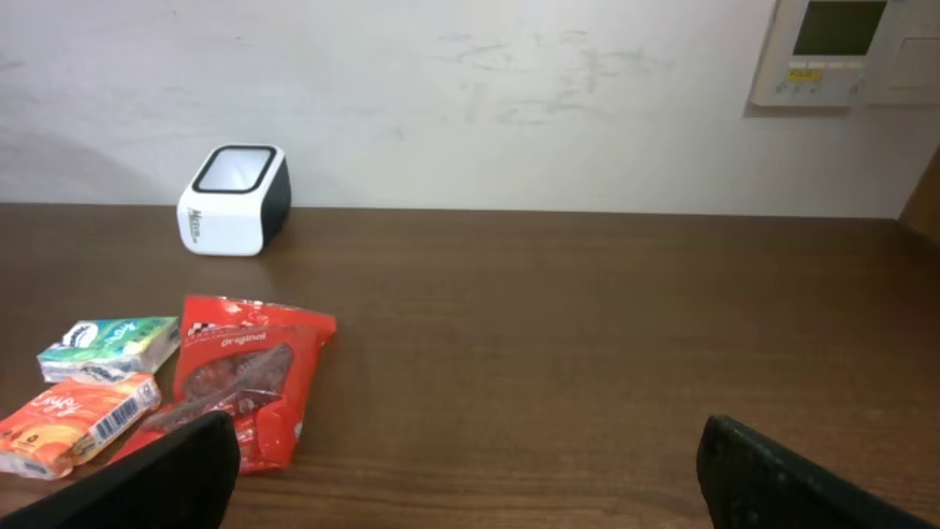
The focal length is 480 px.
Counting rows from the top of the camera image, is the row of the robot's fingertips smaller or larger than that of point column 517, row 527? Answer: Smaller
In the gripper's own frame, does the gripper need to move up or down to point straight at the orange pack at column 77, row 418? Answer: Down
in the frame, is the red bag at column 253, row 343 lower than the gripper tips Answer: Nope
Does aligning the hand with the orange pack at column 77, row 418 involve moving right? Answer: Nope
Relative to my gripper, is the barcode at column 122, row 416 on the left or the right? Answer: Left
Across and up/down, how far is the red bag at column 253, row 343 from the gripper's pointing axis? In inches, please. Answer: 5.9in to the left, 4.6in down
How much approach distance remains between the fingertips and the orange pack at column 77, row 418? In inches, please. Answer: 5.5in
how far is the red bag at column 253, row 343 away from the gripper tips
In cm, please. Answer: 27.9cm
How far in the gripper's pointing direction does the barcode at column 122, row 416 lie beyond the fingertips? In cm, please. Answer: 15.3cm
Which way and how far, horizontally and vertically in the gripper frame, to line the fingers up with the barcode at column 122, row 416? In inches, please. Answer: 8.4in to the left, 5.4in down
